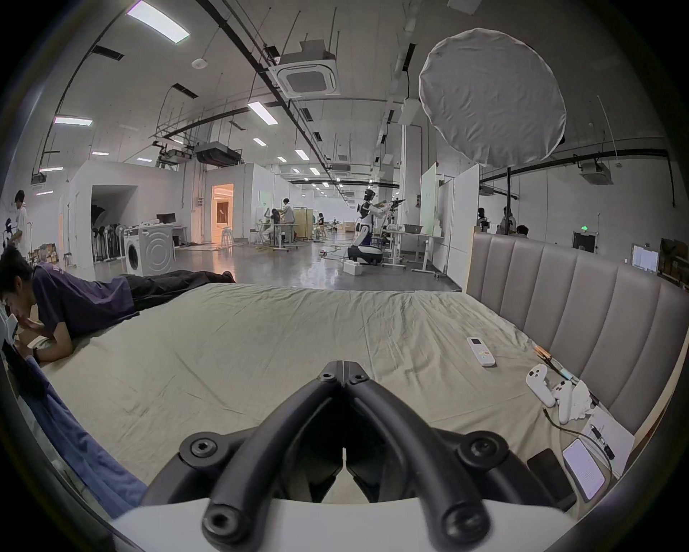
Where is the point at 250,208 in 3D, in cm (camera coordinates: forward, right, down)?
(651.0, -335.0, -240.2)

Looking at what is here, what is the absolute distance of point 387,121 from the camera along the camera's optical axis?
5.14 metres

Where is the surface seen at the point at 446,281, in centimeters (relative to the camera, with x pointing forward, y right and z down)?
(318.4, 171.9, 9.6)

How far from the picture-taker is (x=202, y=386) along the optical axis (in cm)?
32.9

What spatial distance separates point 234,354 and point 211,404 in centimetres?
17.8

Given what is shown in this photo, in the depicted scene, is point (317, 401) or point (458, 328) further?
point (458, 328)

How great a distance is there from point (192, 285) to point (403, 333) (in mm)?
1091

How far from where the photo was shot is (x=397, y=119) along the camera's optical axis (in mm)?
5254

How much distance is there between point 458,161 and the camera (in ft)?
18.24

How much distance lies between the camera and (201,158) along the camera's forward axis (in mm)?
5046

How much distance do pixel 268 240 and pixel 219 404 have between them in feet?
21.75

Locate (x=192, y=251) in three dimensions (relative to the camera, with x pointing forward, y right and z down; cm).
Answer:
(509.2, -464.9, -74.8)

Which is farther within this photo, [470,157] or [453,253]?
[453,253]

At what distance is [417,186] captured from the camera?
539.3cm

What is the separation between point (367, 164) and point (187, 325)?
27.039 ft

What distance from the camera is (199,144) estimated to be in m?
5.05

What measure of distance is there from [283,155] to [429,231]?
6447 mm

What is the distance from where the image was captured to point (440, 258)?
3.68m

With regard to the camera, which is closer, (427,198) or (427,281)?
(427,281)

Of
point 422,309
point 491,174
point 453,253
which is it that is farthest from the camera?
point 491,174

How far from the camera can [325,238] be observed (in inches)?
277.72

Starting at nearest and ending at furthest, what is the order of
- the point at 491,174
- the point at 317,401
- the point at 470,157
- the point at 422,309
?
the point at 317,401, the point at 422,309, the point at 470,157, the point at 491,174

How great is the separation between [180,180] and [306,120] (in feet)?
17.02
